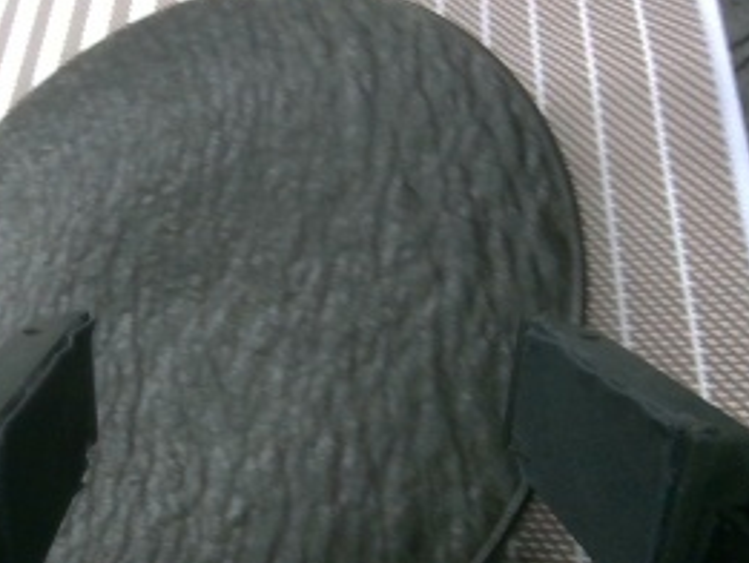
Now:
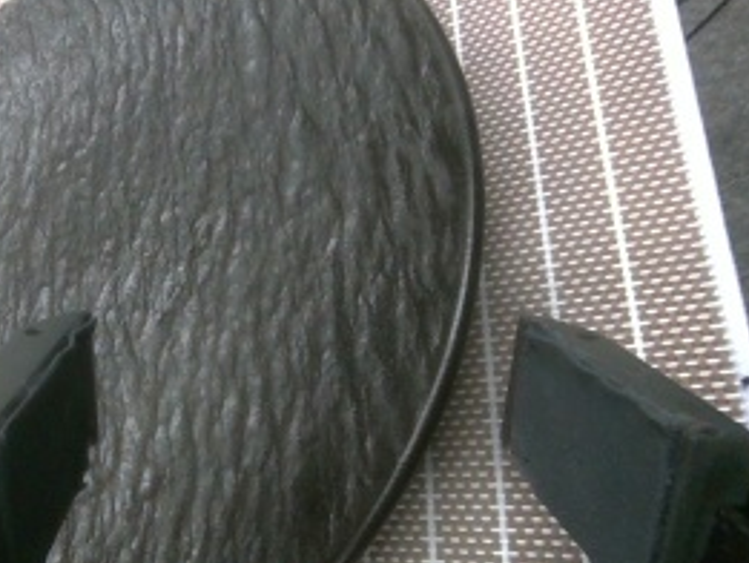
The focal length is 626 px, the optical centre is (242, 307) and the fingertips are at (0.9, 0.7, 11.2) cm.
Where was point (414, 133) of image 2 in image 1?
[519, 216]
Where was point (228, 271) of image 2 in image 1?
[322, 318]
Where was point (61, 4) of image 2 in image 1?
[159, 48]
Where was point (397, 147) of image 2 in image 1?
[500, 226]
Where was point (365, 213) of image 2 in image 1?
[466, 282]
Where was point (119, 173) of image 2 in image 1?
[208, 213]
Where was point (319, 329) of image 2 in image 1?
[418, 382]
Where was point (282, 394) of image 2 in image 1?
[380, 439]
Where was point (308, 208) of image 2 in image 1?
[406, 269]
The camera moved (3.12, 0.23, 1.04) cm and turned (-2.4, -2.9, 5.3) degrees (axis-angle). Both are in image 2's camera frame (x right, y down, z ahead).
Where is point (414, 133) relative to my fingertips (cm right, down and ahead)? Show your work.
Same point in image 1: (519, 216)
Lens distortion: small
Corrected for the turn = (519, 216) rotated by (2.4, 2.9, -5.3) degrees = (549, 159)
Disparity in x = 549 − 414 = 135 px
Pixels from centre = 549 − 242 = 307 px
Depth = (focal length × move right − pixels from centre × move ahead) / disparity = (626 × 3.12 − 307 × 1.04) / 135 = (1953.12 − 319.28) / 135 = 1633.84 / 135 = 12.1 cm
Right of the camera = (x − centre x) × depth / focal length = (414 − 242) × 12.1 / 626 = 3.3 cm
Down from the camera = (y − centre y) × depth / focal length = (133 − 307) × 12.1 / 626 = -3.4 cm
Offset = (right, down, depth) − fingertips = (3.3, -3.4, 12.1) − (0.9, 0.7, 11.2) = (2.4, -4.1, 0.9) cm
Would closing now pinch that exact spot? no
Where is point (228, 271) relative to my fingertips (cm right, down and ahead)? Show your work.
Same point in image 1: (322, 318)
Lens distortion: small
Corrected for the turn = (322, 318) rotated by (2.4, 2.9, -5.3) degrees = (354, 283)
Disparity in x = 354 − 228 = 126 px
Pixels from centre = 354 − 242 = 112 px
Depth = (focal length × move right − pixels from centre × move ahead) / disparity = (626 × 3.12 − 112 × 1.04) / 126 = (1953.12 − 116.48) / 126 = 1836.64 / 126 = 14.6 cm
Right of the camera = (x − centre x) × depth / focal length = (228 − 242) × 14.6 / 626 = -0.3 cm
Down from the camera = (y − centre y) × depth / focal length = (271 − 307) × 14.6 / 626 = -0.8 cm
Offset = (right, down, depth) − fingertips = (-0.3, -0.8, 14.6) − (0.9, 0.7, 11.2) = (-1.2, -1.5, 3.4) cm
Would closing now pinch that exact spot? no
